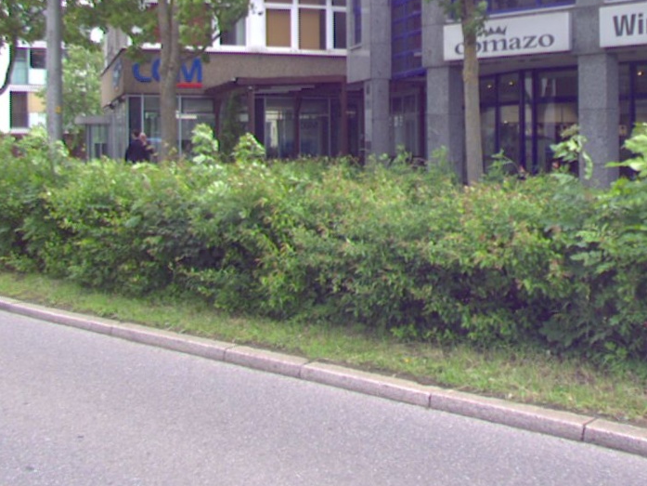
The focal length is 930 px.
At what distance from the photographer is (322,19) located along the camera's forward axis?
34305mm

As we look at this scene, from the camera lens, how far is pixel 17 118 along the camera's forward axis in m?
60.3

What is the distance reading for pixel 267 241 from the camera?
25.5ft

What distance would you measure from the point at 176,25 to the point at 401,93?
10.1m

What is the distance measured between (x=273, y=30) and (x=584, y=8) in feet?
49.7

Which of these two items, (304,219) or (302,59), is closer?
(304,219)

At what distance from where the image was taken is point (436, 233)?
21.7 feet

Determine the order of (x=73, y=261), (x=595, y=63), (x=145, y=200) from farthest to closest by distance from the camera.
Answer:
(x=595, y=63) → (x=73, y=261) → (x=145, y=200)

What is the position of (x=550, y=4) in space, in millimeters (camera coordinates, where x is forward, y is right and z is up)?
(17004, 4346, 4402)

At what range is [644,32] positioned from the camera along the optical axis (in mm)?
15228

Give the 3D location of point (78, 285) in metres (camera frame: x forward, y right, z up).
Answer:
(10.05, -2.50, -0.40)

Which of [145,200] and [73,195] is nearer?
[145,200]

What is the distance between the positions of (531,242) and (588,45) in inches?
427

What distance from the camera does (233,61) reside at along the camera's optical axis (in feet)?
95.4

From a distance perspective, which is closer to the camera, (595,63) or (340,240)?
(340,240)

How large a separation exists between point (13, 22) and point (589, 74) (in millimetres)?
14767

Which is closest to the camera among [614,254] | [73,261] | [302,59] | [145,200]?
[614,254]

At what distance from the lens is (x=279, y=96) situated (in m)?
29.5

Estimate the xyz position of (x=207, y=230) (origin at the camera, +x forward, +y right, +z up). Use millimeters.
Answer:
(8242, -982, 108)

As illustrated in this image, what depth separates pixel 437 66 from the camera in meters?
18.9

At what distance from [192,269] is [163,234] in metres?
0.40

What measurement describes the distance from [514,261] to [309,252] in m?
1.72

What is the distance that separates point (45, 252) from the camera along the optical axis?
10693 millimetres
